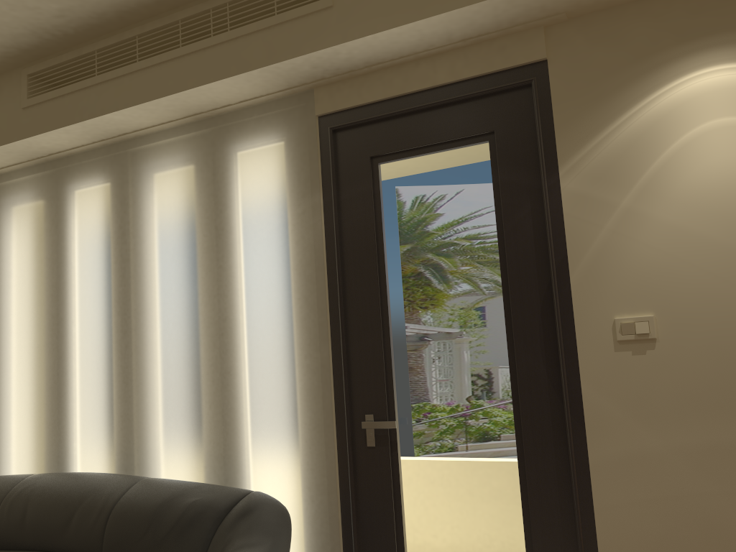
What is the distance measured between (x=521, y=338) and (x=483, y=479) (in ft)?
1.87

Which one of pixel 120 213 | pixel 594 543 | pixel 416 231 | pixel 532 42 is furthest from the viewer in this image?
pixel 120 213

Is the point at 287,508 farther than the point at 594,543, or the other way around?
the point at 287,508

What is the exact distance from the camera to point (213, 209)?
3055 millimetres

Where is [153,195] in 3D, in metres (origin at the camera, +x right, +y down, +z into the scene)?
(-1.09, -0.41, 3.23)

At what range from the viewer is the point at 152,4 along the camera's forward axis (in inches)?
112

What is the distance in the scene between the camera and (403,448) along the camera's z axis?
2617 millimetres

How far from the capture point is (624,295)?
225 cm

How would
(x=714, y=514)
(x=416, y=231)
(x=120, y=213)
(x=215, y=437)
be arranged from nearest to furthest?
(x=714, y=514) < (x=416, y=231) < (x=215, y=437) < (x=120, y=213)

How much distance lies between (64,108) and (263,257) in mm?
1292

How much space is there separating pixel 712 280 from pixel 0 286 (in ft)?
11.9

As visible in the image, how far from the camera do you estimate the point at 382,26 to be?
2415 millimetres

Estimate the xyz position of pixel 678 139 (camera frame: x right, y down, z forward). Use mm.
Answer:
(1078, -472, 2210)

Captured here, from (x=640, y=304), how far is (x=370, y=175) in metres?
1.20

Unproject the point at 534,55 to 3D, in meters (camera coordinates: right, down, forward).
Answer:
(0.64, -0.84, 2.44)

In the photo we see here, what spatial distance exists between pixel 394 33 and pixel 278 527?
1.95m

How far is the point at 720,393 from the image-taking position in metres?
2.10

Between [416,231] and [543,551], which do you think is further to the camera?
[416,231]

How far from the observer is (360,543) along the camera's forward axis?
2.63 m

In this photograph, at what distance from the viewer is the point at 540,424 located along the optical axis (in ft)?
7.74

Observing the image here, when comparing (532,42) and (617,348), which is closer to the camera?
(617,348)

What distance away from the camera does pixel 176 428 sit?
3045mm

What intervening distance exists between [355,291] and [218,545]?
1131mm
